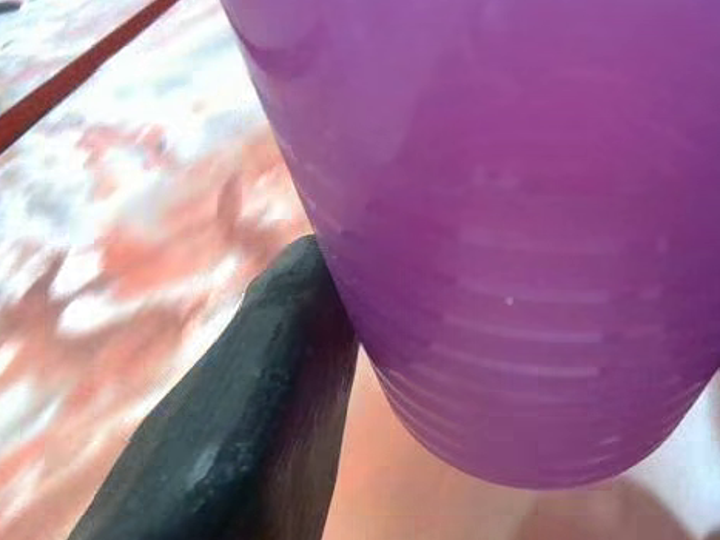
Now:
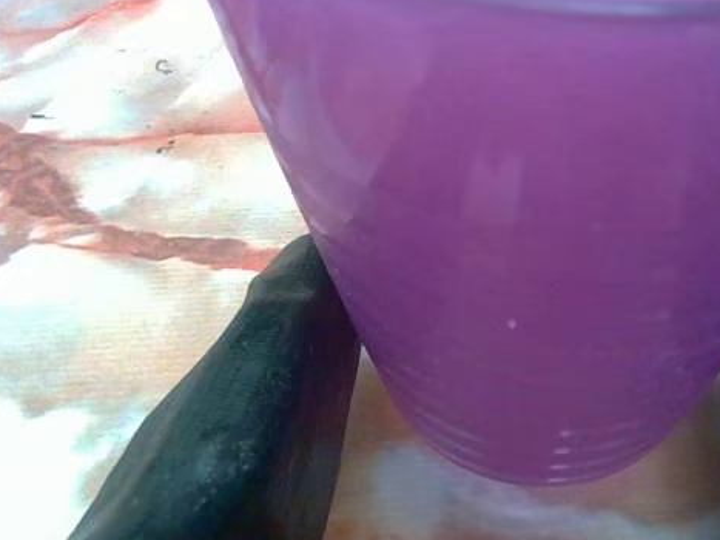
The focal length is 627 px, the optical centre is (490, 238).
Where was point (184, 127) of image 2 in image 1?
hidden
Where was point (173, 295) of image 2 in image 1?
hidden
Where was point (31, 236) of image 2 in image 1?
hidden
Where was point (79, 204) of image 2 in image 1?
hidden
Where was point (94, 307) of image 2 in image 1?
hidden
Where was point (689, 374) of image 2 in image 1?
on the gripper
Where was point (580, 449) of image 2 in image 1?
on the gripper
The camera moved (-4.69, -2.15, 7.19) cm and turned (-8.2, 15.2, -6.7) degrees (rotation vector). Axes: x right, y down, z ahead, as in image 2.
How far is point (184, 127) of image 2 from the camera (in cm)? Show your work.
Same point in image 1: hidden, so can't triangulate
Estimated depth ≈ 15.2 cm
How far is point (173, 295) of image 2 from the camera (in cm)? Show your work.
Same point in image 1: hidden, so can't triangulate
Estimated depth ≈ 11.8 cm
